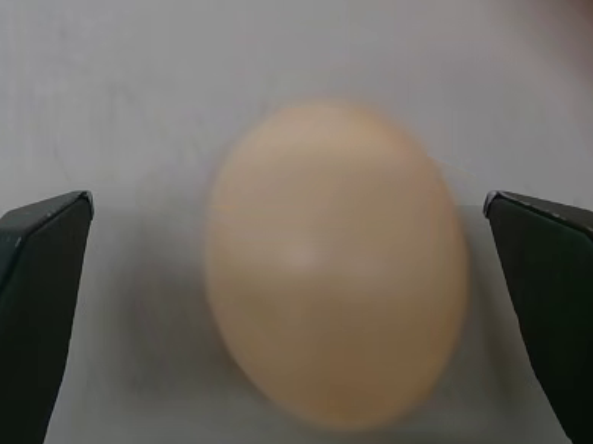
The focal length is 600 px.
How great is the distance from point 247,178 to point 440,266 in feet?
0.100

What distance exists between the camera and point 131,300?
0.108 m

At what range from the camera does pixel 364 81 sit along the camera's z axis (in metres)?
0.129

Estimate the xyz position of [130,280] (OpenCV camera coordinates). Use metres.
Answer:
(-0.031, 0.011, 0.110)

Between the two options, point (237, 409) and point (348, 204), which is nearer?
point (348, 204)

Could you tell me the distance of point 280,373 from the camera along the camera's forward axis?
0.088 meters

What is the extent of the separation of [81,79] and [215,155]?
36 mm

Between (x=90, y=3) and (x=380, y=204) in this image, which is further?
(x=90, y=3)

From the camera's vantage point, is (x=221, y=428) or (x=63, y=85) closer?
(x=221, y=428)

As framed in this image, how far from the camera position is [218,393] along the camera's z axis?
0.105 meters

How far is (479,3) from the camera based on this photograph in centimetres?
13.7

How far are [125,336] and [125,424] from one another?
15 mm

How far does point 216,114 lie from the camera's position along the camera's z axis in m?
0.124

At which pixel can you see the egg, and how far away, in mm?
(335, 259), 83 mm

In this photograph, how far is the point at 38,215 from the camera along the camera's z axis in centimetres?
8.3

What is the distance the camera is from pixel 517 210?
0.098m

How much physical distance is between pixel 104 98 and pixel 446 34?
3.01 inches

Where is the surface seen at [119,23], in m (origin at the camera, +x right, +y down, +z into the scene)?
(-0.041, -0.046, 0.132)
